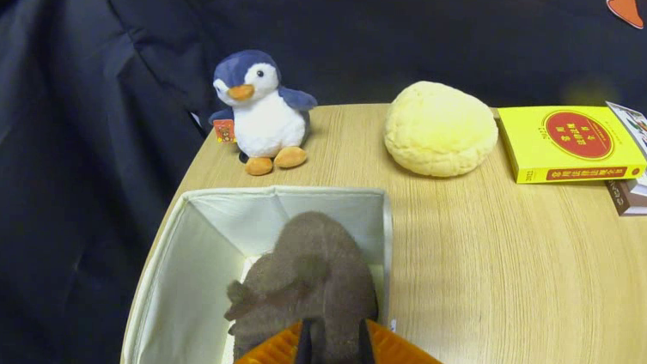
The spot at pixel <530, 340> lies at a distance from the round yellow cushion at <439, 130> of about 0.327 meters.
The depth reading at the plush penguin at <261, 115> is 0.413 meters.
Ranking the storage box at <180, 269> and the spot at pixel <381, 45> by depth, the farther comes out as the spot at pixel <381, 45>.
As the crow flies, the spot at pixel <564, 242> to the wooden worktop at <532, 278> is 0.090 meters.
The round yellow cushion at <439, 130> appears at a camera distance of 0.336 meters.
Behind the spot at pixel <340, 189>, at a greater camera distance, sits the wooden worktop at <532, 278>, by 0.045 meters.
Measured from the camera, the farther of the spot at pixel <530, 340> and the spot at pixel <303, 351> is the spot at pixel <530, 340>.
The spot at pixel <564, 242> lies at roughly 0.279 meters from the camera.
